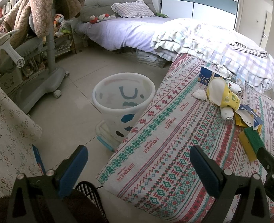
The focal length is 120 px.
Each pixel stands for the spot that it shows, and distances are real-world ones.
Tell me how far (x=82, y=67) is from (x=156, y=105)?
108.4 cm

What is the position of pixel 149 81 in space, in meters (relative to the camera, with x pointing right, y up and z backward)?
(0.040, 0.095, -0.371)

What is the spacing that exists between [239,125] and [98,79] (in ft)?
3.115

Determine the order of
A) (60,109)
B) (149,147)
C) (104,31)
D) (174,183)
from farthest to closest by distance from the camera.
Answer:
(104,31)
(60,109)
(149,147)
(174,183)

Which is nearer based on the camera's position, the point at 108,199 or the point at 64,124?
the point at 108,199

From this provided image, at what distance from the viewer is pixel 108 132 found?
454mm

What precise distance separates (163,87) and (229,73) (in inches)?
10.62

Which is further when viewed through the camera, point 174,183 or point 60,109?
point 60,109

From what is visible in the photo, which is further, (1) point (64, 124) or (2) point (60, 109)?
(2) point (60, 109)

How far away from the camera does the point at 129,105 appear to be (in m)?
0.498

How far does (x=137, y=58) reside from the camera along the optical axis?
108.6cm

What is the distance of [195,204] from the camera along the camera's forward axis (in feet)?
0.463

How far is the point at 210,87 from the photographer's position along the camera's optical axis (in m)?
0.292

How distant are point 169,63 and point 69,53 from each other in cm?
134.0

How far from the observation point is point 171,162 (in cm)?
19.9

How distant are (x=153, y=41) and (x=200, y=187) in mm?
685

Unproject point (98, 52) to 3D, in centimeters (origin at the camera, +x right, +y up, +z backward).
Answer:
(-48.5, 73.1, -133.8)

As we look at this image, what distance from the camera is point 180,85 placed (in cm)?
35.4

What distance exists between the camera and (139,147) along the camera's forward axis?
22.1 cm

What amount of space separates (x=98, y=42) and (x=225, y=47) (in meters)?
1.199

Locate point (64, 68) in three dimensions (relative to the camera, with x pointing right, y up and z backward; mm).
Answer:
(-784, 465, -1098)

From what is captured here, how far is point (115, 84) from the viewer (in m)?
0.422

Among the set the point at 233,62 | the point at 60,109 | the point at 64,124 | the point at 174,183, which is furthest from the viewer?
the point at 60,109
